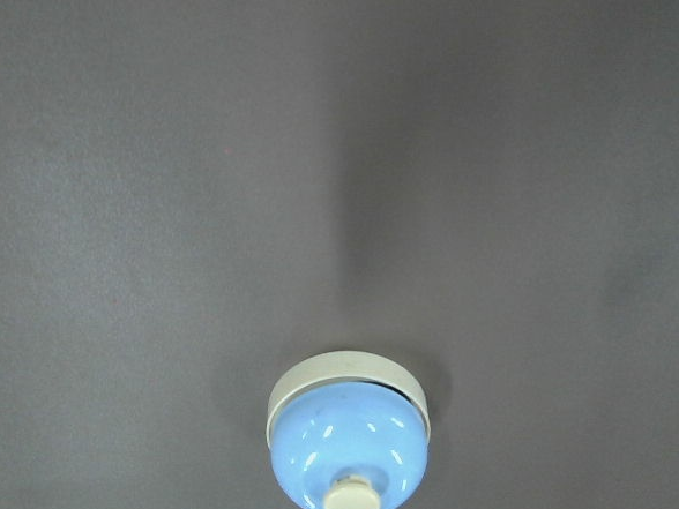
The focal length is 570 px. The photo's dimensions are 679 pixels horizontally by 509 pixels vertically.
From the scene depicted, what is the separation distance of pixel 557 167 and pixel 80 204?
0.496 feet

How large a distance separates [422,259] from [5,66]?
0.137 meters

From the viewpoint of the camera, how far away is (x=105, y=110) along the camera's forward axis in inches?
6.74

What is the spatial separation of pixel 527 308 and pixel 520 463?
76mm

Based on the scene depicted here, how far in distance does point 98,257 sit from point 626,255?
0.581 ft

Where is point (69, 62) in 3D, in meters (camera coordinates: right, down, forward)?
(-0.077, -0.055, 0.166)

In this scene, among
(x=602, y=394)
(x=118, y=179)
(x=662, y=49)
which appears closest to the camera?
(x=662, y=49)

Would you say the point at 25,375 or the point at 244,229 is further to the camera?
the point at 25,375

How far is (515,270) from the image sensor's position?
189mm

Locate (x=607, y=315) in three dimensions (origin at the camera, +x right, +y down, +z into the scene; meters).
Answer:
(0.095, 0.022, 0.195)

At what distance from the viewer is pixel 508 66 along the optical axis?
0.158 metres

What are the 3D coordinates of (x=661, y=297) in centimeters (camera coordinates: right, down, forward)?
(11.3, 1.5, 19.0)

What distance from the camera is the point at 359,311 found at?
199mm

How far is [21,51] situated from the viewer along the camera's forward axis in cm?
16.5

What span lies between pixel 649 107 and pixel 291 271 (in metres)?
0.123

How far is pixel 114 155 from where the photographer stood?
0.177 metres

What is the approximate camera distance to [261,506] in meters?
0.245

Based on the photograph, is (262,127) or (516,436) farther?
(516,436)

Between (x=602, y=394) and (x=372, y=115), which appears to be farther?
(x=602, y=394)

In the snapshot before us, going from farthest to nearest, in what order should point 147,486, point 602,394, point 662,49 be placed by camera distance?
point 147,486 → point 602,394 → point 662,49

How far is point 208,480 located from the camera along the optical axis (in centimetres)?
24.0

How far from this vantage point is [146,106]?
0.558 feet

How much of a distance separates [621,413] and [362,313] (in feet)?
0.367
